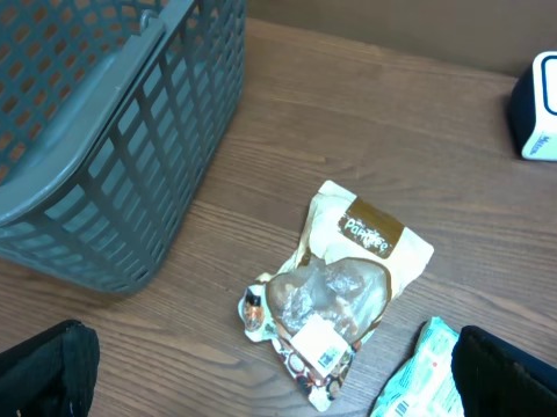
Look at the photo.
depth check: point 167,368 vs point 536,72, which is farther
point 536,72
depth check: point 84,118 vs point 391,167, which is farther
point 391,167
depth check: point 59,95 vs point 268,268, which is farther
point 59,95
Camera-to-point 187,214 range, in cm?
48.3 cm
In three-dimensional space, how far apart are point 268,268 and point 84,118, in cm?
28.4 cm
